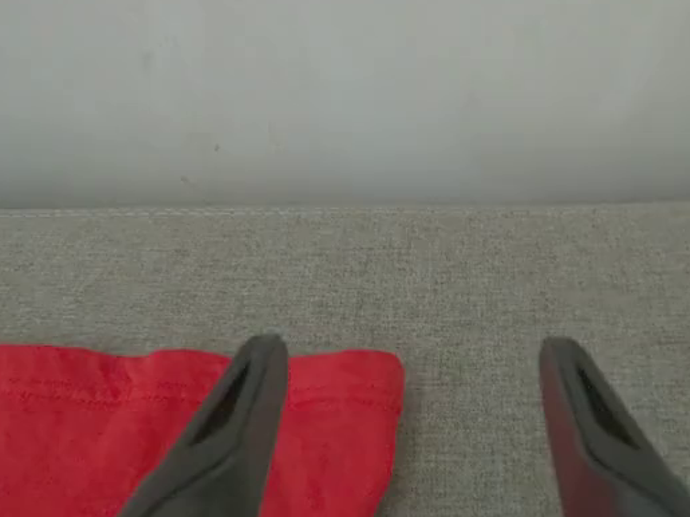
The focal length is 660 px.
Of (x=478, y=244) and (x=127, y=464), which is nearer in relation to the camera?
(x=127, y=464)

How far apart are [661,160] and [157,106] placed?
262mm

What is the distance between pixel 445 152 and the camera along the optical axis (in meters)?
0.351

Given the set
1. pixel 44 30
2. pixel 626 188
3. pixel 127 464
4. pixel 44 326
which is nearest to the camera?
pixel 127 464

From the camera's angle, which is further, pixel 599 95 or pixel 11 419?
pixel 599 95

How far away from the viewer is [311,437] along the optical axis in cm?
22.4

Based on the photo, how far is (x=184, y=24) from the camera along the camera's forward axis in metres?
0.297

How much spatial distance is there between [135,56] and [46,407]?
0.533 ft

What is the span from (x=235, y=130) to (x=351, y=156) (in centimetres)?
6.2

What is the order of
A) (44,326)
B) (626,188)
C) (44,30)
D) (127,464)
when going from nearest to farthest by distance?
(127,464), (44,326), (44,30), (626,188)

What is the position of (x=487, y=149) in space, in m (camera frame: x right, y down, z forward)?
(0.074, -0.058, 0.346)

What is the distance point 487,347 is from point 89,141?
9.80 inches

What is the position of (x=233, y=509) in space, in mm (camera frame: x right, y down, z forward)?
(-14, 32, 85)

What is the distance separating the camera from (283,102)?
33.1cm

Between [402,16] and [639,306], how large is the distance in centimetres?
15.4

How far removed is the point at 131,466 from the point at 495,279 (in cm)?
14.7

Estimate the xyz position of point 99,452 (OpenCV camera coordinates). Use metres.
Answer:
(-0.082, 0.065, 0.231)

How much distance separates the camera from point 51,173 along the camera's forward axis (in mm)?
398

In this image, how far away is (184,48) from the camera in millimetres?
308

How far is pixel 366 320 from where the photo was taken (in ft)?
0.826

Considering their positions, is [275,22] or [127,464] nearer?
[127,464]

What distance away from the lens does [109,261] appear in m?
0.288

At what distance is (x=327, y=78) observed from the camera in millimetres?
315
